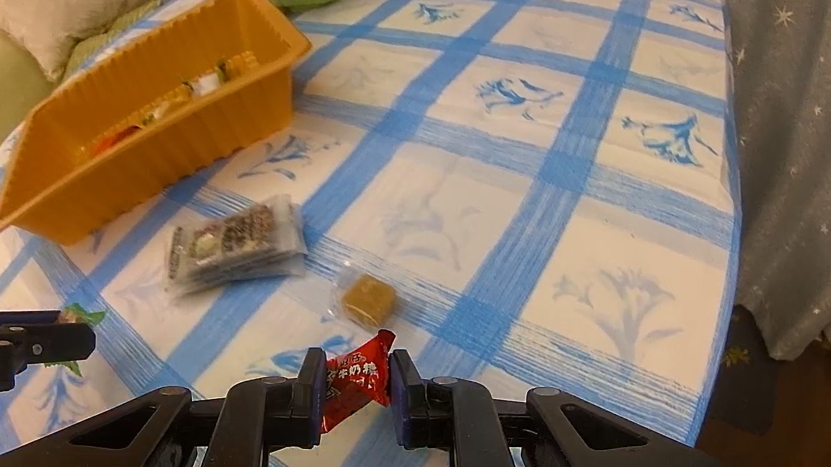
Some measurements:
Is the red-wrapped candy supposed to come closer to the camera or go farther from the camera to get to the brown caramel cube @ (371,301)?
A) farther B) closer
A
Based on the image, is the brown caramel cube @ (371,301) more than 4 centimetres across?
A) No B) Yes
A
Which is it in the photo: is the red-wrapped candy to the left or to the right of the orange plastic tray @ (210,144)?
A) left B) right
B
Vertically in the image, from the red-wrapped candy to the orange plastic tray @ (210,144): up or down?
A) down B) up
B
To bring the brown caramel cube @ (371,301) to the orange plastic tray @ (210,144), is the motion to the right or to the left in the image?
A) right B) left
B
